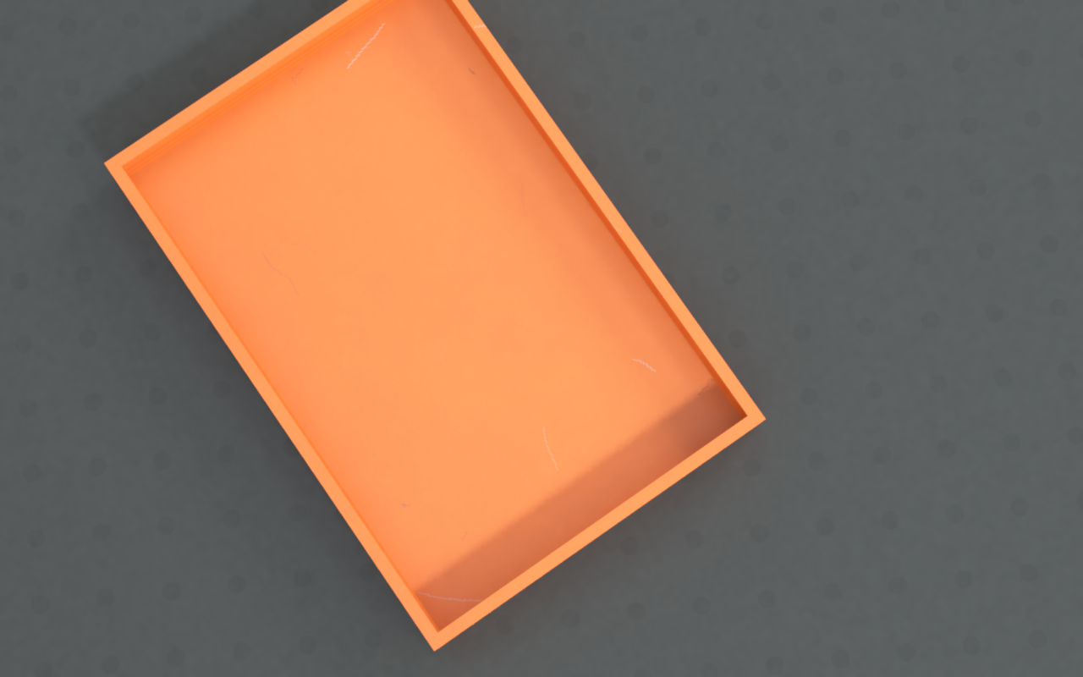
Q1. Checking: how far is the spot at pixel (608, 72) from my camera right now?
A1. The camera is 34 centimeters from the spot at pixel (608, 72).

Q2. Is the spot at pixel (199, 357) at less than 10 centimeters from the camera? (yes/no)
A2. no

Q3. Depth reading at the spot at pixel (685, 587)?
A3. Estimated at 32 centimeters.

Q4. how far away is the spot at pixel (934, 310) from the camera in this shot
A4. About 33 centimeters from the camera.

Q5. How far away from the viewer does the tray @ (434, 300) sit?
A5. 33 centimeters from the camera.

